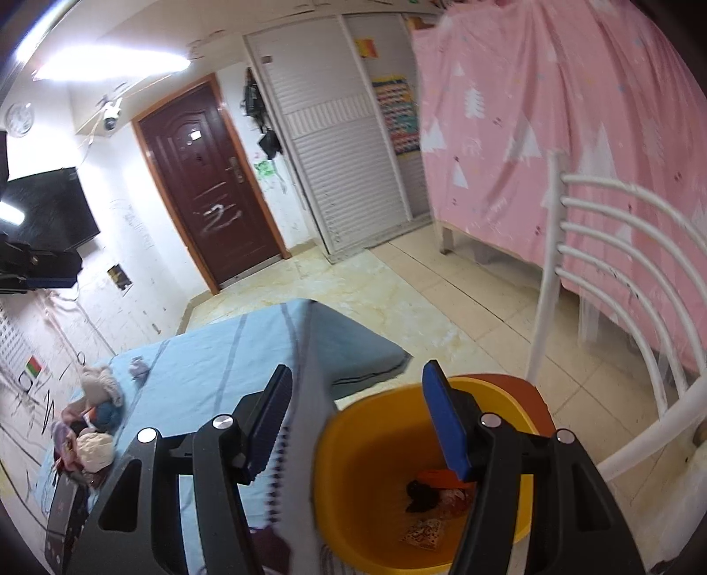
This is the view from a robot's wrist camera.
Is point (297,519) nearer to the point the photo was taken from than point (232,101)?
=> Yes.
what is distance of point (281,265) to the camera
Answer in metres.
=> Approx. 2.501 meters.
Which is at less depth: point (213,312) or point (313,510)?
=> Point (313,510).
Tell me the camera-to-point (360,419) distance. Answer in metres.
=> Approx. 0.292 meters.
